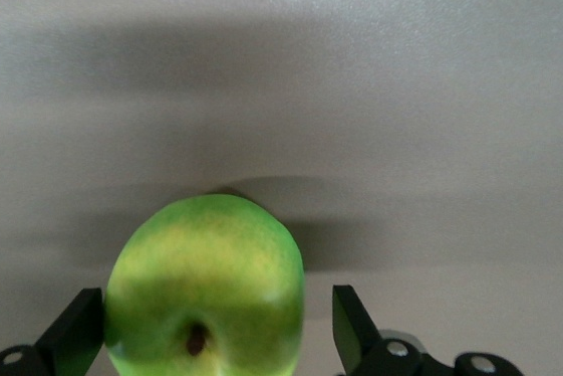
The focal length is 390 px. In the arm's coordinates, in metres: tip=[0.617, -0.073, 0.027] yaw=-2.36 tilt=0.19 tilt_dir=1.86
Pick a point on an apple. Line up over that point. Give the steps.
Apple: at (205, 304)
Where the gripper would land: (218, 294)
Gap right in the picture ~ 0.001 m
Gap up in the picture ~ 0.019 m (as if seen from straight overhead; perspective puts the point's pixel below the landing spot)
Picture right, in the arm's axes = (cos(yaw), sin(yaw)) = (cos(-2.36), sin(-2.36)) = (-0.710, -0.704)
Picture up, in the arm's axes = (-sin(yaw), cos(yaw)) = (0.704, -0.710)
Move = gap right * picture right + gap up * picture up = 0.001 * (-0.710, -0.704) + 0.019 * (0.704, -0.710) = (0.013, -0.014) m
New position = tip + move = (0.617, -0.073) + (0.013, -0.014) = (0.630, -0.087) m
Length of the move = sqrt(0.013**2 + (-0.014)**2) = 0.019 m
Lined up to begin with (within 0.02 m)? 0.019 < 0.02, so yes
